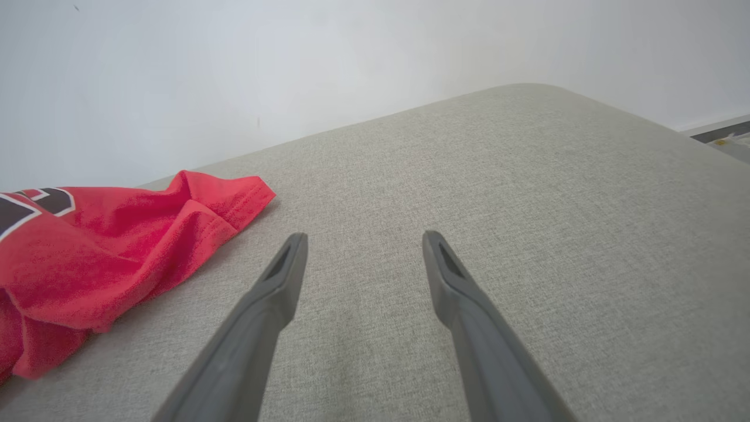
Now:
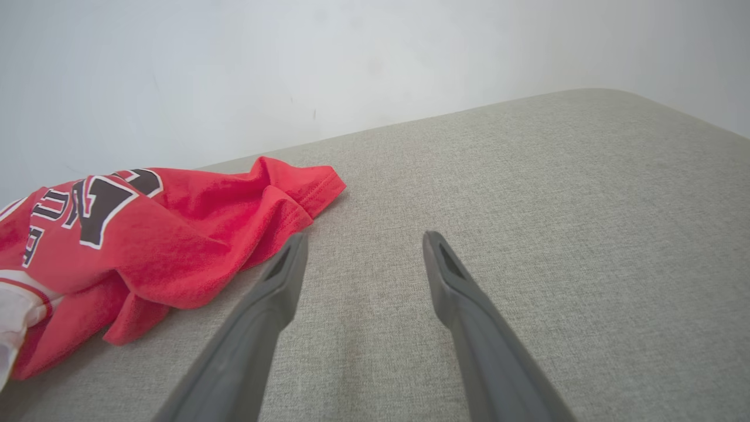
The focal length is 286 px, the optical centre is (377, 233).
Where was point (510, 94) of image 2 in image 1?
[447, 93]
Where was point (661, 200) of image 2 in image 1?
[565, 185]
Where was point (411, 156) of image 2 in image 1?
[344, 160]
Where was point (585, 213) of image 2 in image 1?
[496, 203]
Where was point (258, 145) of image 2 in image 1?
[198, 157]
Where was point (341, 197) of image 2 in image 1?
[271, 206]
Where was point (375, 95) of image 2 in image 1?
[317, 101]
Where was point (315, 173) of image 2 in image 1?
[241, 184]
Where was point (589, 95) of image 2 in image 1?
[513, 91]
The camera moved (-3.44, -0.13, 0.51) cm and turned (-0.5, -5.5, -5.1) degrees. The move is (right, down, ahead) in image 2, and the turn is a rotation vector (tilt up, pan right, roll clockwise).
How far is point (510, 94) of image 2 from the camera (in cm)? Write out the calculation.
Same point in image 1: (447, 93)
Lens distortion: small
Corrected for the turn = (447, 93) rotated by (0.5, 5.5, 5.1) degrees = (490, 94)
Parallax in x = 490 − 510 = -20 px
Pixels from centre = 490 − 377 = 113 px
Depth = (focal length × move right − pixels from centre × move ahead) ÷ parallax = (286 × (-3.44) − 113 × 0.51) ÷ (-20) = (-983.84 − 57.63) ÷ (-20) = -1041.47 ÷ (-20) = 52.1 cm
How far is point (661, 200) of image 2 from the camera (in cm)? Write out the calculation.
Same point in image 1: (565, 185)
Lens distortion: too large to triangulate
Depth ≈ 18.9 cm
